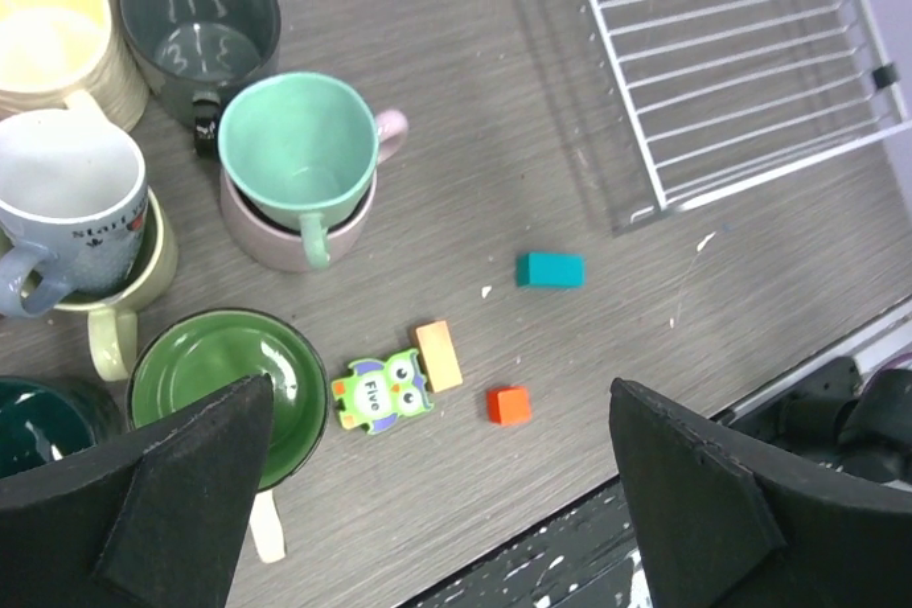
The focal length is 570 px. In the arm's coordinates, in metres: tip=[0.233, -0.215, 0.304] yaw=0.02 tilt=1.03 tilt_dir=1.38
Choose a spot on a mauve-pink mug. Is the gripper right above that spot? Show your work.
Mauve-pink mug: at (265, 238)
Going straight down, the gripper lands at: (318, 392)
Gap right in the picture ≈ -0.043 m
Gap up in the picture ≈ 0.094 m
Picture right, in the arm's axes = (cos(yaw), sin(yaw)) = (cos(0.02), sin(0.02)) = (1.000, 0.020)
Picture up, in the arm's axes = (-sin(yaw), cos(yaw)) = (-0.020, 1.000)
Move = gap right · picture right + gap up · picture up = -0.043 · (1.000, 0.020) + 0.094 · (-0.020, 1.000) = (-0.045, 0.093) m
Target = tip + move = (0.233, -0.215) + (-0.045, 0.093) = (0.188, -0.122) m
Length of the move = √((-0.045)² + 0.093²) = 0.103 m
Lined up (within 0.02 m)? 0.103 ≥ 0.02, so no
